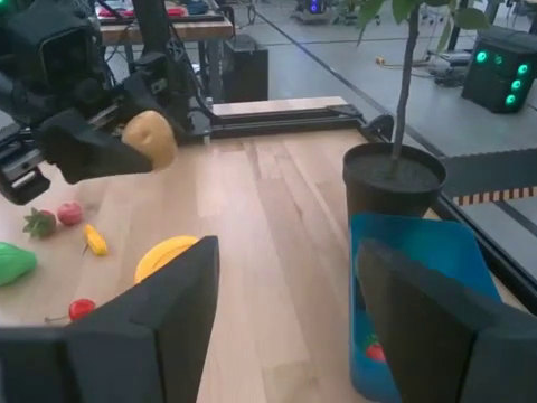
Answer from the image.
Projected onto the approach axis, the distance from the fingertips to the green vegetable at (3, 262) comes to 248 millimeters.
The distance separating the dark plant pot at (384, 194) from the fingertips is 318 millimeters.
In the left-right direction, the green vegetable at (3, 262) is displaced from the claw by 289 millimeters left.
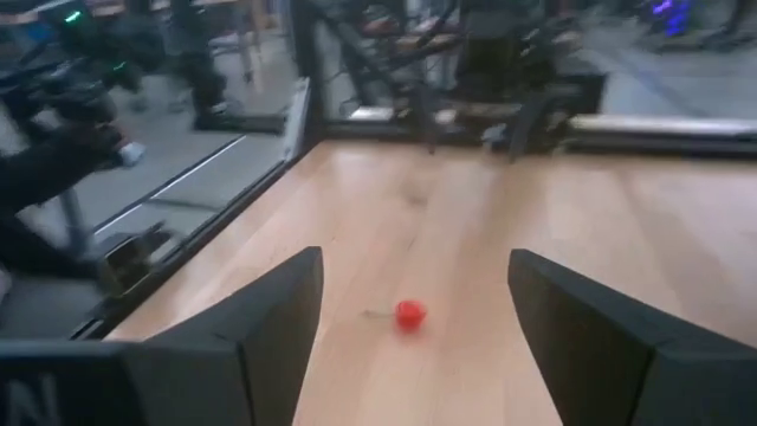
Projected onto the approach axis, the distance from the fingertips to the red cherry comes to 168 millimeters.
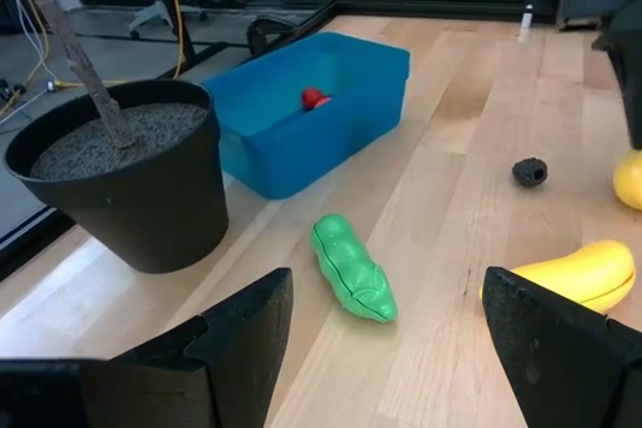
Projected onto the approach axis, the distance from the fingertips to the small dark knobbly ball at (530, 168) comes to 196 millimeters.
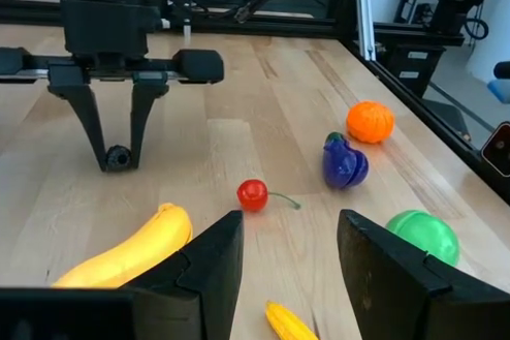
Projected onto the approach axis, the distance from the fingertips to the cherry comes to 144 millimeters.
